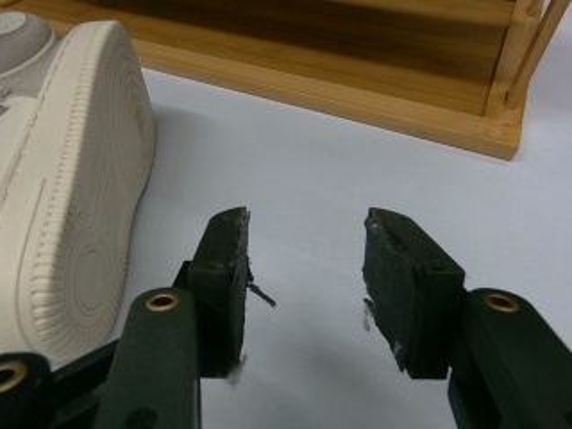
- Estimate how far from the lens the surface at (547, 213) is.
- Roughly 18.7cm from the viewpoint.
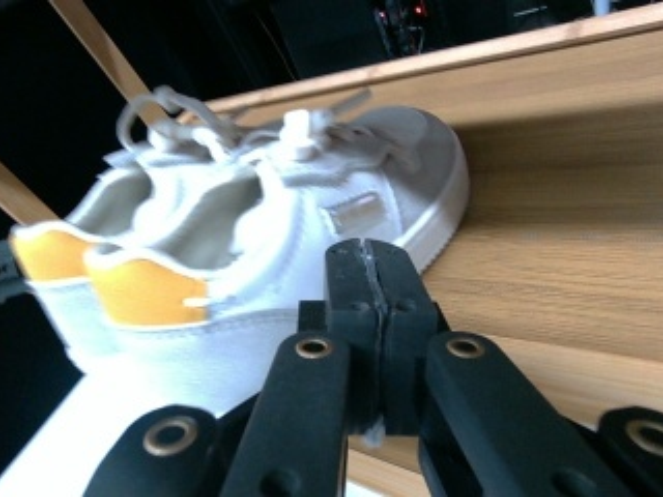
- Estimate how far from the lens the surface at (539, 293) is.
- Roughly 14.4cm from the viewpoint.
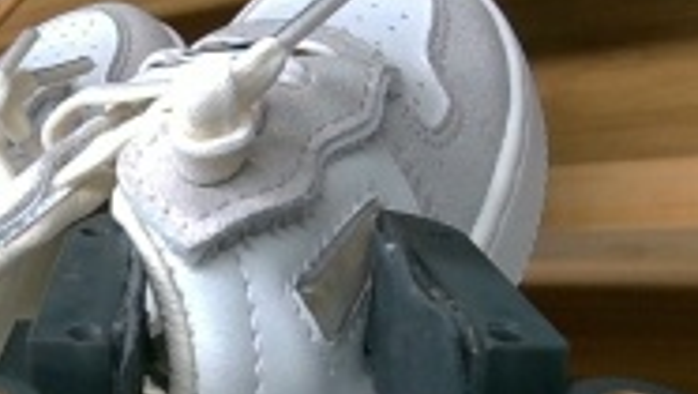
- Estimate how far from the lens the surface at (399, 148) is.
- Roughly 12.4cm from the viewpoint.
